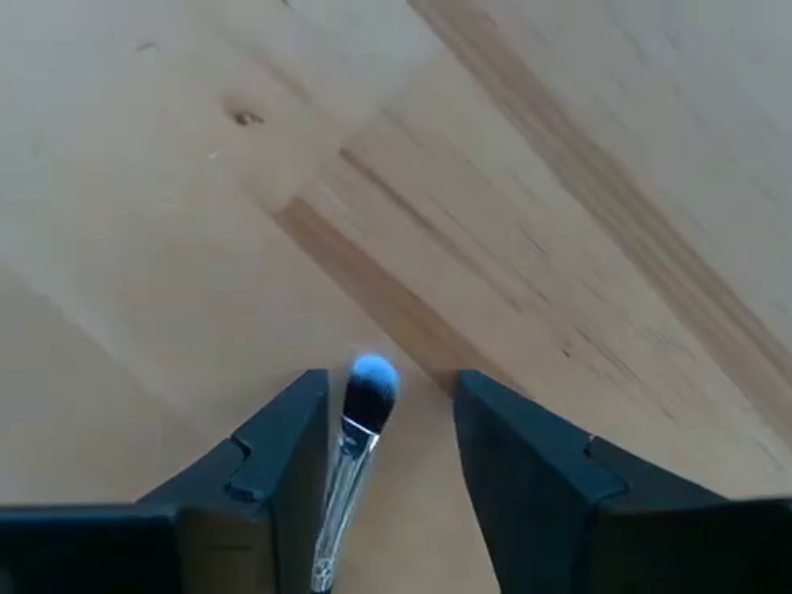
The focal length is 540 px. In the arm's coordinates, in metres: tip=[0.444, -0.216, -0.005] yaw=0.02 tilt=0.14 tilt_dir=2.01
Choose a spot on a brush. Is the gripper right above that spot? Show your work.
Brush: pixel (370, 393)
Going straight down, the gripper lands at: (402, 389)
Error right in the picture ≈ -0.007 m
Error up in the picture ≈ 0.001 m
Picture right, in the arm's axes = (cos(yaw), sin(yaw)) = (cos(0.02), sin(0.02)) = (1.000, 0.020)
Picture up, in the arm's axes = (-sin(yaw), cos(yaw)) = (-0.020, 1.000)
Move = error right × picture right + error up × picture up = -0.007 × (1.000, 0.020) + 0.001 × (-0.020, 1.000) = (-0.007, 0.001) m
Goal = tip + move = (0.444, -0.216) + (-0.007, 0.001) = (0.437, -0.215) m
Length of the move = √((-0.007)² + 0.001²) = 0.007 m
Lined up (within 0.02 m)? 0.007 < 0.02, so yes
